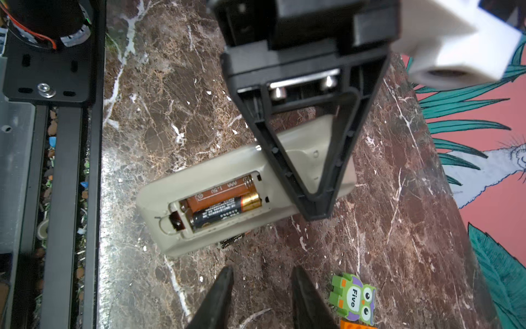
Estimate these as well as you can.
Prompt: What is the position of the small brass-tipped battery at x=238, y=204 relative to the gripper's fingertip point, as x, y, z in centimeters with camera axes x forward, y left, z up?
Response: [1.6, 1.2, 3.1]

